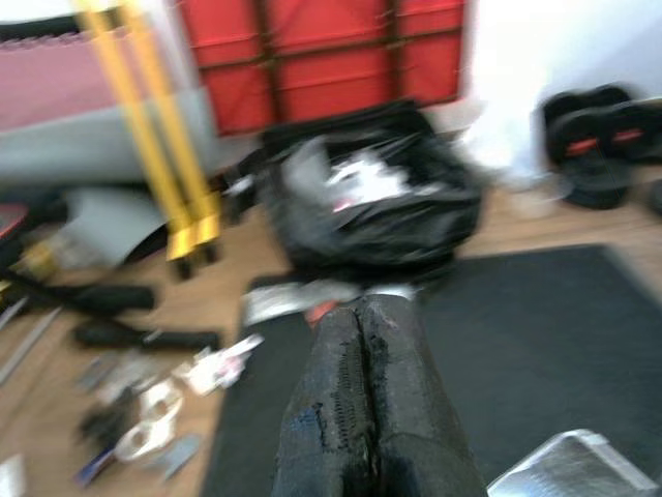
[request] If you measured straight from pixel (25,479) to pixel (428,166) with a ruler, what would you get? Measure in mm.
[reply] 1018
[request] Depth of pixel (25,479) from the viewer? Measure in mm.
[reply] 745
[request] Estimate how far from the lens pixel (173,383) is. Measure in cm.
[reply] 86.2
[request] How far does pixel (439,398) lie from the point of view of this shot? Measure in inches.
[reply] 2.5
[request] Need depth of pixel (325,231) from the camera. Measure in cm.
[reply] 85.8
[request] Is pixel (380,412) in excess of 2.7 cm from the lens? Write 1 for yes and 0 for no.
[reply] 1
